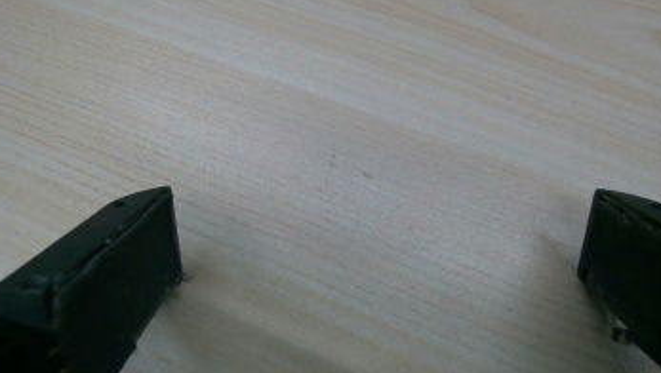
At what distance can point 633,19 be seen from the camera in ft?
0.44

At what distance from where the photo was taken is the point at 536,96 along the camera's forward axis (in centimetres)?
12.1

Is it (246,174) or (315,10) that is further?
(315,10)

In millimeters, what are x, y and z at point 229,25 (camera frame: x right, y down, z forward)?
(-33, -53, 135)

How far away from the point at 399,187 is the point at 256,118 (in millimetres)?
45

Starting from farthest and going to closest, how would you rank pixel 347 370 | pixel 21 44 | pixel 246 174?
1. pixel 21 44
2. pixel 246 174
3. pixel 347 370

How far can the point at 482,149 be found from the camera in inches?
4.47

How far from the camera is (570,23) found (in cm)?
13.3

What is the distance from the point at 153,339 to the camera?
0.312 feet

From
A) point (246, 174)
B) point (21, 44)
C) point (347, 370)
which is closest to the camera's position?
point (347, 370)

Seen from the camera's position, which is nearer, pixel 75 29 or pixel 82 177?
pixel 82 177

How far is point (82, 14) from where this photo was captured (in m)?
0.14

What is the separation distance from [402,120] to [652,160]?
0.228 ft

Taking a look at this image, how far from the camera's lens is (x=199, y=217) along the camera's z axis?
0.11 metres

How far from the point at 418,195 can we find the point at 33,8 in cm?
14.3

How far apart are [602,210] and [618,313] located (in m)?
0.02

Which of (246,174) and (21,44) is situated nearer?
(246,174)

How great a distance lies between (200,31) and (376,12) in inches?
2.29

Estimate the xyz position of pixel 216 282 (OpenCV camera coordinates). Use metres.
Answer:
(-0.027, 0.023, 0.100)

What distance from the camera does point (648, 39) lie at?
0.425ft

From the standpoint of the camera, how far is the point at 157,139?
117 mm

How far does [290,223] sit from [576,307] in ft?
0.23

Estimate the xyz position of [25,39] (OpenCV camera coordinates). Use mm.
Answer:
(-99, -48, 135)
